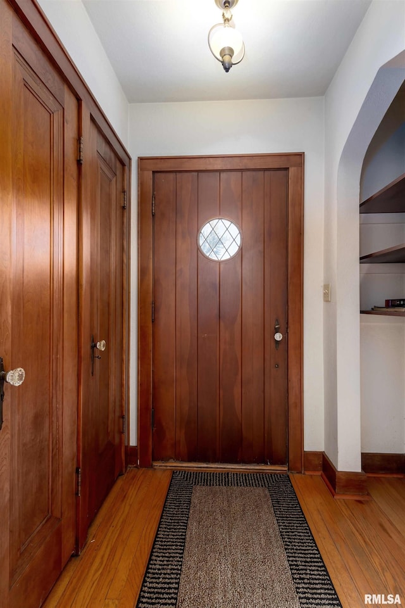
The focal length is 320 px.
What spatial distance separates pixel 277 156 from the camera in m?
2.18

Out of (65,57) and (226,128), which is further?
(226,128)

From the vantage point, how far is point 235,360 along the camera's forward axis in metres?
2.24

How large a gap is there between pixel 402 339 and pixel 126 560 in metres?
2.05

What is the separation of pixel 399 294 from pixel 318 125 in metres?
1.27

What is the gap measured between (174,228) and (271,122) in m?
0.99

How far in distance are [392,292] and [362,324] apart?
0.28 metres

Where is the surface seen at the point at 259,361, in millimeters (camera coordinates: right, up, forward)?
(400, -404, 2227)

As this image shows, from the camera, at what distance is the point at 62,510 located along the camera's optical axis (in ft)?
4.48

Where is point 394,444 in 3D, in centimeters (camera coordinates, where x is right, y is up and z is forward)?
(130, -95, 215)

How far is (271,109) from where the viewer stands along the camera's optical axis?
2.20 m

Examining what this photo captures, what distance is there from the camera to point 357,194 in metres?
1.96

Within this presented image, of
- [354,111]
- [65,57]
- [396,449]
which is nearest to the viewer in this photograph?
[65,57]

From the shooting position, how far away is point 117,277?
2094 mm

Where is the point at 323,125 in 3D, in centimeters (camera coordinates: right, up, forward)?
(83, 123, 219)

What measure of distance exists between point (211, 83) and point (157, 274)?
1269 mm

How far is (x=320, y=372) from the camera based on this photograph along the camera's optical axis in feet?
7.24

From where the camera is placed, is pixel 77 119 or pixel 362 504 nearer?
pixel 77 119

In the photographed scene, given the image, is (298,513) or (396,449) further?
(396,449)

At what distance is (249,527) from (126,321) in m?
1.42

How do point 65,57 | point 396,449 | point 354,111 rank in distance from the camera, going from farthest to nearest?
point 396,449 → point 354,111 → point 65,57

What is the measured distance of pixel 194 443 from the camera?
7.41 feet

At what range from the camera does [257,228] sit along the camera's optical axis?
7.27 feet
